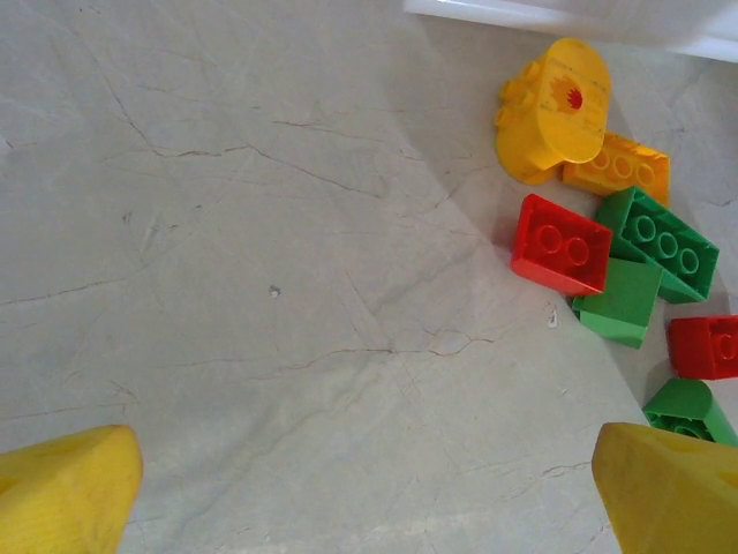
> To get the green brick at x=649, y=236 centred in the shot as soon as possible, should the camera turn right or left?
right
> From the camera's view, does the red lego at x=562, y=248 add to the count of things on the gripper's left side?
no
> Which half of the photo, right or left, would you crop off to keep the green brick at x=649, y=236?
left
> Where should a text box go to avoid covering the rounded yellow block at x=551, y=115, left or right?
left
